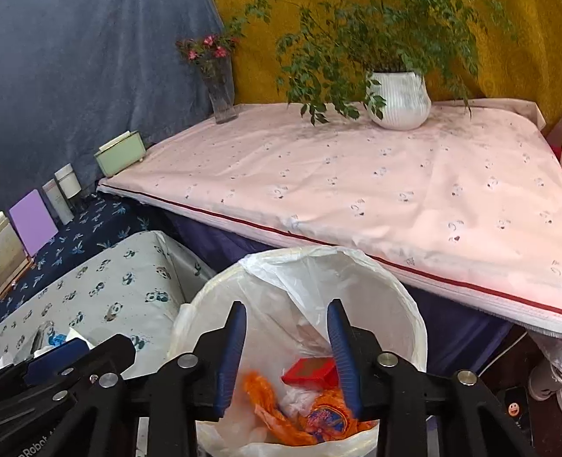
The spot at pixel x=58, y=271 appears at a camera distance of 58 centimetres.
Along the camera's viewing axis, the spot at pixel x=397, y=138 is 51 centimetres out.
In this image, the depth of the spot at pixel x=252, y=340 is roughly 37 centimetres.
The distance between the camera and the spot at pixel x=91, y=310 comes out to 34 centimetres.
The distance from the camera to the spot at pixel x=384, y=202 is 33 centimetres.
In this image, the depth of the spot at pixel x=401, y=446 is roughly 4 centimetres.
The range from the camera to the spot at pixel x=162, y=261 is 44 centimetres.
